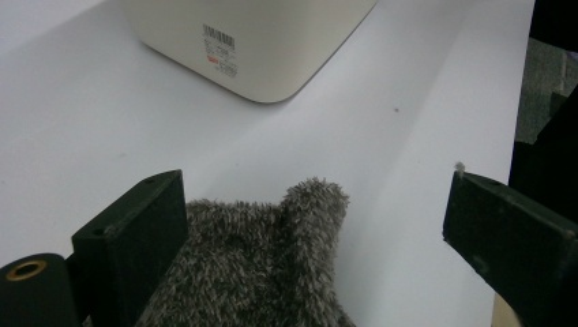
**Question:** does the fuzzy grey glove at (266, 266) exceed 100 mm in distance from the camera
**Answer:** Yes.

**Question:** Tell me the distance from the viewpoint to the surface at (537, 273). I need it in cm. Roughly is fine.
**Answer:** 7 cm.

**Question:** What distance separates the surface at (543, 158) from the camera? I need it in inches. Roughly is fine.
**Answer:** 14 in.

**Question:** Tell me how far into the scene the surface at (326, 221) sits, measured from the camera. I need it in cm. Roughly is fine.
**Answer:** 14 cm.

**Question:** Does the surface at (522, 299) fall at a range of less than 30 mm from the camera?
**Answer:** No.

